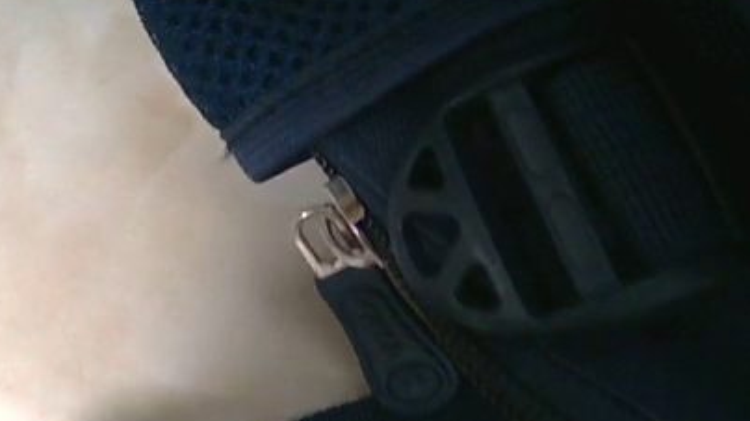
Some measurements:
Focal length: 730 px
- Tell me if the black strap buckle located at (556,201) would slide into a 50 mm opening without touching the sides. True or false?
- True.
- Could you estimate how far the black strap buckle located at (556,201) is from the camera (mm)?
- The depth is 79 mm.
